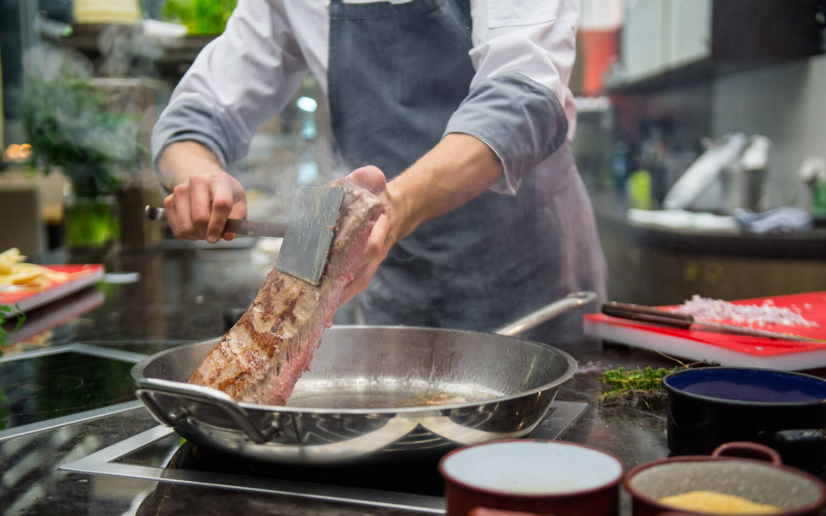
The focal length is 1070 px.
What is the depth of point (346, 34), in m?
1.183
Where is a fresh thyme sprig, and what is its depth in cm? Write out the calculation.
Position in the image: (640, 382)
Endpoints: (599, 395), (718, 362)
Span in pixels = √((718 - 599)² + (395 - 362)²) = 123 px
Actual span ≈ 9.9 cm
Distance from the camera = focal length × actual span / span in pixels = 1070 × 9.9 / 123 = 86.1 cm
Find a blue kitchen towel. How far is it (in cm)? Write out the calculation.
Position in the image: (774, 221)
Endpoints: (734, 219), (813, 221)
Span in pixels = √((813 - 734)² + (221 - 219)²) = 79 px
Actual span ≈ 14.9 cm
Distance from the camera = focal length × actual span / span in pixels = 1070 × 14.9 / 79 = 201.8 cm
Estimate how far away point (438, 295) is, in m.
1.218
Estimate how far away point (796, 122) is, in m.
2.475
